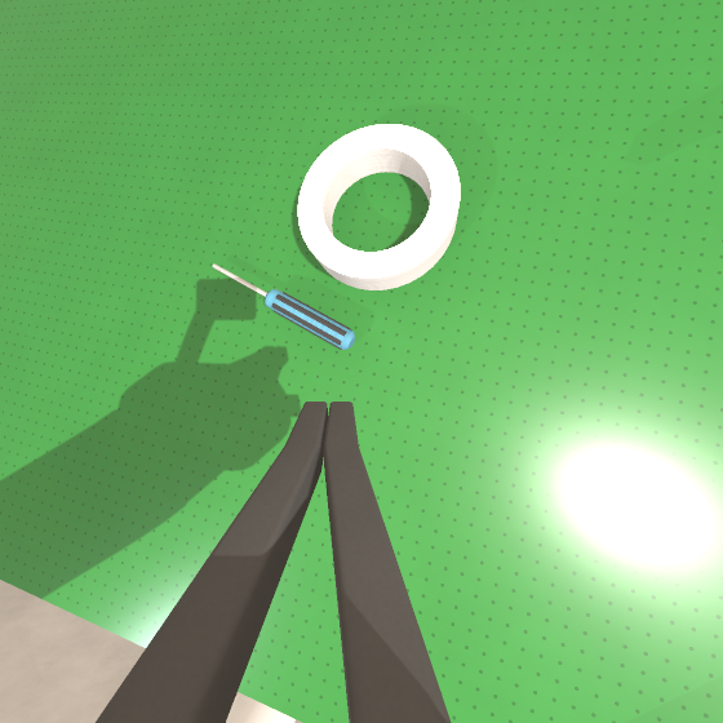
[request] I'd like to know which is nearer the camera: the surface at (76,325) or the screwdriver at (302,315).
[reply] The screwdriver at (302,315)
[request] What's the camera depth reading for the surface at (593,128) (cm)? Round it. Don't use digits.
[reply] Twenty-two centimetres
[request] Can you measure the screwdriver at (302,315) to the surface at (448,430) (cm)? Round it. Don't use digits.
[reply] Thirteen centimetres
